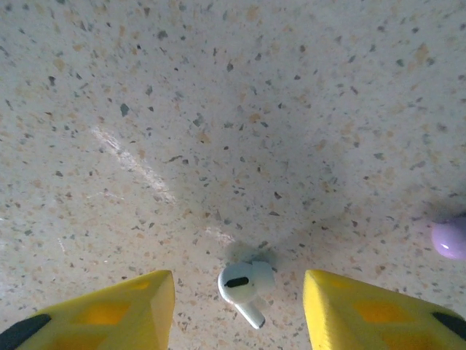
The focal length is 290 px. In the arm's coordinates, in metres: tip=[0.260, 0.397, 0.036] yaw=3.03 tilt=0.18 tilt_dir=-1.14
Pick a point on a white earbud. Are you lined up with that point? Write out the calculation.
White earbud: at (242, 280)
Spot straight below the gripper: (243, 246)
Gap right in the image ≈ 0.000 m
Gap up in the image ≈ -0.010 m
Image right, in the arm's axes = (cos(yaw), sin(yaw)) = (cos(3.03), sin(3.03)) = (-0.994, 0.111)
Image up, in the arm's axes = (-sin(yaw), cos(yaw)) = (-0.111, -0.994)
Move = gap right * image right + gap up * image up = 0.000 * (-0.994, 0.111) + (-0.010) * (-0.111, -0.994) = (0.001, 0.010) m
Target = tip + move = (0.260, 0.397) + (0.001, 0.010) = (0.261, 0.407) m
Distance to move = sqrt(0.001^2 + 0.010^2) = 0.010 m
Lined up (within 0.02 m)? 0.010 < 0.02, so yes
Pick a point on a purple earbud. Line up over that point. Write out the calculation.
Purple earbud: at (448, 233)
Spot straight below the gripper: (243, 246)
Gap right in the image ≈ 0.070 m
Gap up in the image ≈ 0.014 m
Image right, in the arm's axes = (cos(yaw), sin(yaw)) = (cos(3.03), sin(3.03)) = (-0.994, 0.111)
Image up, in the arm's axes = (-sin(yaw), cos(yaw)) = (-0.111, -0.994)
Move = gap right * image right + gap up * image up = 0.070 * (-0.994, 0.111) + 0.014 * (-0.111, -0.994) = (-0.071, -0.006) m
Target = tip + move = (0.260, 0.397) + (-0.071, -0.006) = (0.189, 0.391) m
Distance to move = sqrt((-0.071)^2 + (-0.006)^2) = 0.071 m
Already lined up (within 0.02 m)? 0.071 >= 0.02, so no
